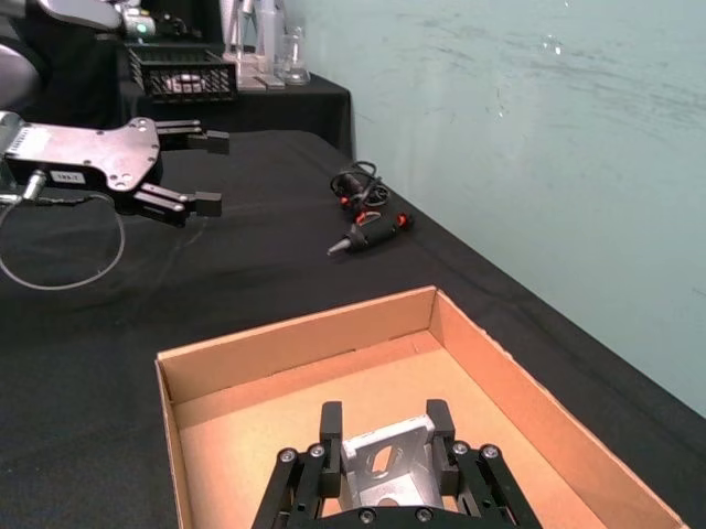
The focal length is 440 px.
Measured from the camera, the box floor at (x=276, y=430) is 26 cm away.
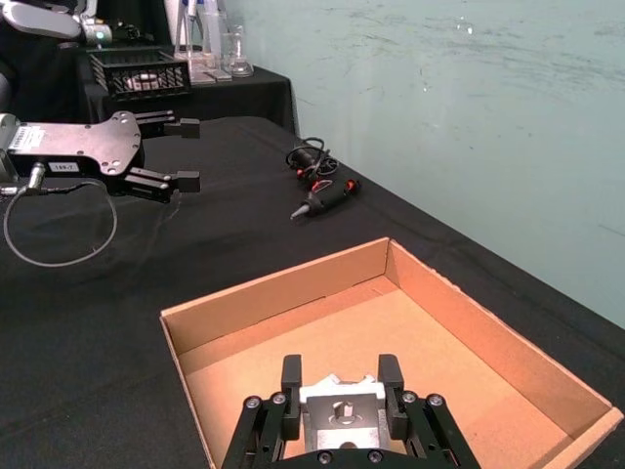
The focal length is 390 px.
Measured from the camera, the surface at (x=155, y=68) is 103 cm away.
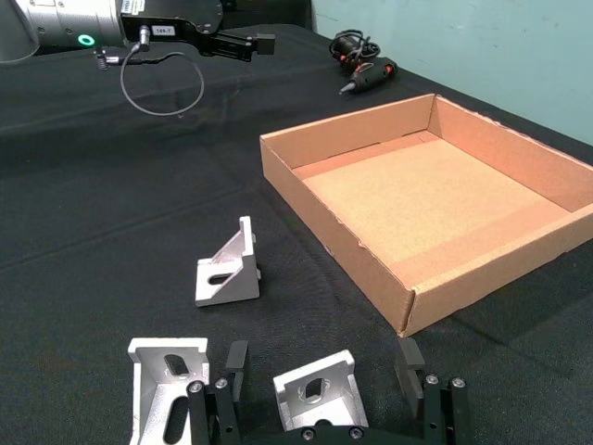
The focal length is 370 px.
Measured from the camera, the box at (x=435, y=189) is 32 cm away.
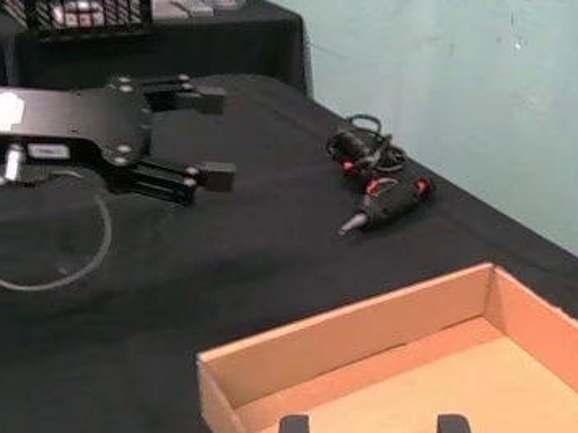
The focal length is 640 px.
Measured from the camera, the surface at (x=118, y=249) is 49 cm away.
